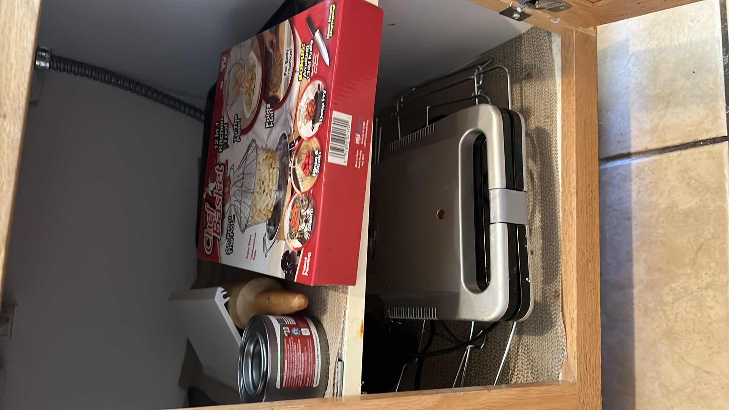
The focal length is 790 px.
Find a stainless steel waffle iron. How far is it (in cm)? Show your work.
Position in the image: (454, 220)
Opposite edges: (442, 318), (466, 108)
Apparent span = sqrt((466 - 442)^2 + (318 - 108)^2) = 211 px
True span ≈ 22.7 cm
Depth = focal length * true span / apparent span = 790 * 22.7 / 211 = 85.0 cm
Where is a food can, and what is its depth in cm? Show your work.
Position in the image: (283, 359)
Opposite edges: (237, 379), (327, 340)
Apparent span = sqrt((327 - 237)^2 + (379 - 340)^2) = 98 px
True span ≈ 9.3 cm
Depth = focal length * true span / apparent span = 790 * 9.3 / 98 = 75.0 cm
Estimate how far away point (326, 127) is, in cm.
70.1
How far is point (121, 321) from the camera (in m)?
1.085
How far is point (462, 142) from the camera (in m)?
0.848
